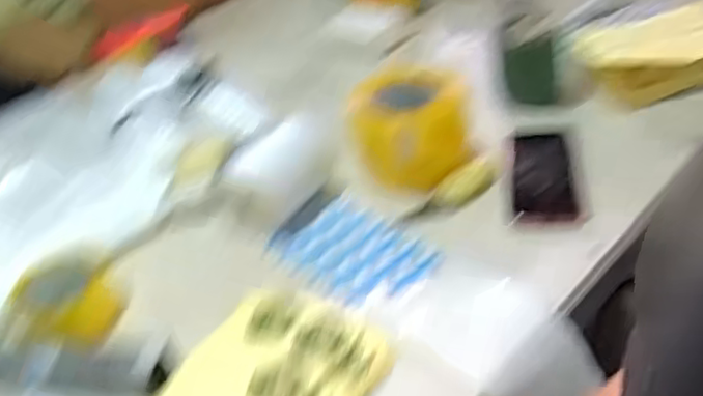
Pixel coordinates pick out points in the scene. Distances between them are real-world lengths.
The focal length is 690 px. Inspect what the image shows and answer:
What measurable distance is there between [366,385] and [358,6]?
66.7 cm

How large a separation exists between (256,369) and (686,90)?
0.599 m

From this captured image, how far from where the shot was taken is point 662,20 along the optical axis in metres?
0.883

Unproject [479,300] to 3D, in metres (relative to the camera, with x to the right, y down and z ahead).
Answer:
(0.119, 0.095, 0.642)

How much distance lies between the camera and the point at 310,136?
772 millimetres

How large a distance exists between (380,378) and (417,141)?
29.5 cm

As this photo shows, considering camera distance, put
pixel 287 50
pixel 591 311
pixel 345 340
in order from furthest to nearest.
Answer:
pixel 287 50 > pixel 591 311 > pixel 345 340

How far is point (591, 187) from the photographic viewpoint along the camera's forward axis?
0.856 meters

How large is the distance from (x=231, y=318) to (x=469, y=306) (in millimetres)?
224

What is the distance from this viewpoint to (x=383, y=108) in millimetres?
784

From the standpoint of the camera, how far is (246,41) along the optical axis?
51.99 inches

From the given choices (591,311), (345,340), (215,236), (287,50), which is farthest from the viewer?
(287,50)

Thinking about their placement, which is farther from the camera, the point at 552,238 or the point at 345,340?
the point at 552,238

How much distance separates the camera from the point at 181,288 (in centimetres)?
70.7

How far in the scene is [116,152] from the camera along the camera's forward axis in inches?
35.15

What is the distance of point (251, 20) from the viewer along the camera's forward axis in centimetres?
130.0

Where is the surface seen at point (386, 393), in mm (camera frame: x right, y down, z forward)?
(28, 159, 561)

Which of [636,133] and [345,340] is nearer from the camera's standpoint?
[345,340]

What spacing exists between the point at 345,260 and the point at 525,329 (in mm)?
193

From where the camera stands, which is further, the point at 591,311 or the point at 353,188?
the point at 353,188

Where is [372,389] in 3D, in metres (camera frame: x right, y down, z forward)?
(0.017, 0.157, 0.567)

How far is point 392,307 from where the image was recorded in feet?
2.097
